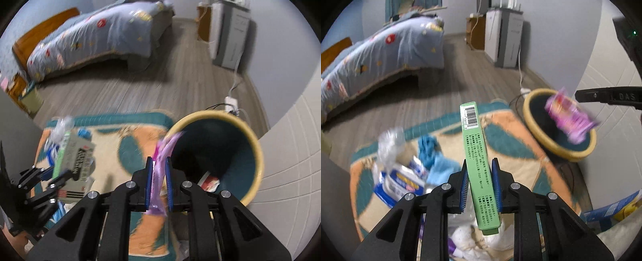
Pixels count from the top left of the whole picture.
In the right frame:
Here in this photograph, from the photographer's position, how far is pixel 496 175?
93mm

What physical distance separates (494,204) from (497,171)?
1.08 inches

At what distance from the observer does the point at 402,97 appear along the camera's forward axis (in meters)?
0.737

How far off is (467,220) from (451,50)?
188.0 centimetres

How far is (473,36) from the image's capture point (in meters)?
1.241

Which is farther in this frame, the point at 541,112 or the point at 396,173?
the point at 541,112

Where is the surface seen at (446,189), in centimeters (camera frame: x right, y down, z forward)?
(-2.3, 3.8, 7.4)

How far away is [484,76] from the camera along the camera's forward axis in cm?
91.5

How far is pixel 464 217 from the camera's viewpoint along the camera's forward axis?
15.9cm

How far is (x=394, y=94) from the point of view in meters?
0.767

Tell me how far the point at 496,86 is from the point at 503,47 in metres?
0.443

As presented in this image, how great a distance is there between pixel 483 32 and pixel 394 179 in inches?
67.75

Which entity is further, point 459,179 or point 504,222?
point 504,222

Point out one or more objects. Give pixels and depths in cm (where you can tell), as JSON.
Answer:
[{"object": "bed", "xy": [381, 58]}, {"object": "clear plastic bag", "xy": [390, 142]}, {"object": "blue cloth", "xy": [433, 157], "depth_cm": 21.3}, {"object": "long green box", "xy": [479, 161], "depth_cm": 10.5}, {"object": "rug", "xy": [511, 136], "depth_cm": 27.5}, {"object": "round bin", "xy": [560, 148], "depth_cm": 23.0}]

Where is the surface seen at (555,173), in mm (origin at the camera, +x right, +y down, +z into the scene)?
(158, 87, 220)

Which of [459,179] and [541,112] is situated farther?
[541,112]

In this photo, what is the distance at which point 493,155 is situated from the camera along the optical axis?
24.9cm

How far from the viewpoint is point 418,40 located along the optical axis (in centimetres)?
49.6
